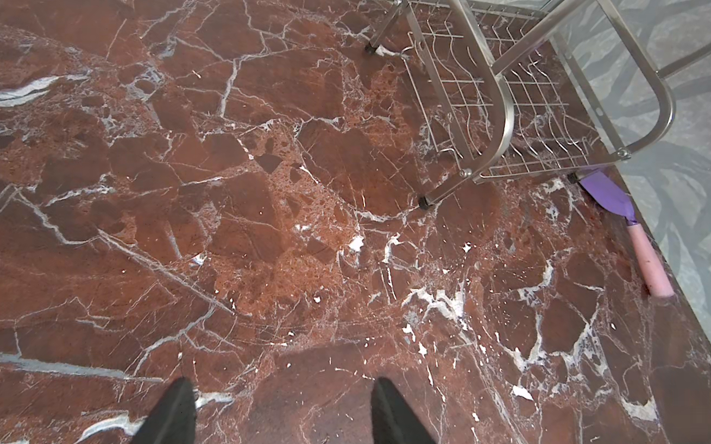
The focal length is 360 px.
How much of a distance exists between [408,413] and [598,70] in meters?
0.897

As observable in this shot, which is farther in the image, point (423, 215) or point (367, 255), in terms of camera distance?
point (423, 215)

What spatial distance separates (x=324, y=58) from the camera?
0.486m

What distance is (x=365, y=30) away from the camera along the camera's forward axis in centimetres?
54.6

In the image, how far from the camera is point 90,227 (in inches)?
11.31

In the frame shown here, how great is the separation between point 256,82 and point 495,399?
431mm

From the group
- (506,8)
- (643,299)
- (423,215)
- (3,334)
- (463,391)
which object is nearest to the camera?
(3,334)

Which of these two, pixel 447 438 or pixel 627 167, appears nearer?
pixel 447 438

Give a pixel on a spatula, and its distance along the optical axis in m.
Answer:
(639, 234), 0.642 m

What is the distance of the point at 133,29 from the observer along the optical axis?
1.186 feet

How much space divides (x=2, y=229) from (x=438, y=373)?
0.430 m

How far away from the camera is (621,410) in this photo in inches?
21.08

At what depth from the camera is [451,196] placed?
1.694ft

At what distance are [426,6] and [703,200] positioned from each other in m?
0.535

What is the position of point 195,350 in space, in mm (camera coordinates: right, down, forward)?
(-139, 104, 306)

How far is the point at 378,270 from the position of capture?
1.391ft

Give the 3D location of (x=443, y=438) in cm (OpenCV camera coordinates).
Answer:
(8.1, 19.8, 40.1)

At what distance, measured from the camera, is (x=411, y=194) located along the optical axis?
1.588ft
